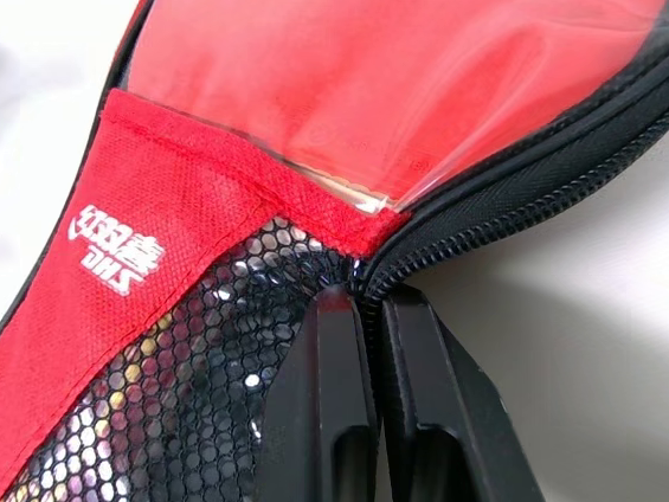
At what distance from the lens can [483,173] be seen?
8.3cm

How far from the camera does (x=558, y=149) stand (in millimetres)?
79

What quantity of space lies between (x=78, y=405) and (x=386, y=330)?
80 millimetres

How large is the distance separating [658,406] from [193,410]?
90mm

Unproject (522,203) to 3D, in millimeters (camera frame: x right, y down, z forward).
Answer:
(31, -8, 79)

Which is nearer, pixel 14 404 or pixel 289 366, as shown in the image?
pixel 289 366

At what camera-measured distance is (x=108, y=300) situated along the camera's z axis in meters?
0.11

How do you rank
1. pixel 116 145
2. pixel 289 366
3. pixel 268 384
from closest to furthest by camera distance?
pixel 289 366, pixel 268 384, pixel 116 145

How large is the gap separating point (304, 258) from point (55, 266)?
78 millimetres

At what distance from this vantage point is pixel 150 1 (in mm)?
150

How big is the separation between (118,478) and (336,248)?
0.230 ft

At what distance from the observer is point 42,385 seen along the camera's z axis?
117 millimetres

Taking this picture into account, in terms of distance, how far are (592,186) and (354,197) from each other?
4.3cm

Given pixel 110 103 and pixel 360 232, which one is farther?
pixel 110 103

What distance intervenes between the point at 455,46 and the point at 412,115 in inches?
0.68

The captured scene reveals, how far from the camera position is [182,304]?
0.10m

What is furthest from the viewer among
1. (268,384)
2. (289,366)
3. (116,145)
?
(116,145)

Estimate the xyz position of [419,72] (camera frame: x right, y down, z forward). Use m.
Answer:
(0.018, -0.038, 0.101)

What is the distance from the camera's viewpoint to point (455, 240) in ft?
0.27

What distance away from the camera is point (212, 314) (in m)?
0.10

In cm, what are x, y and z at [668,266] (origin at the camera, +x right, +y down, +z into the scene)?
(6.3, 0.3, 8.9)

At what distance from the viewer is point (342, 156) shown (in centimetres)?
10.3

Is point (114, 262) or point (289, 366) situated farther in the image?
point (114, 262)
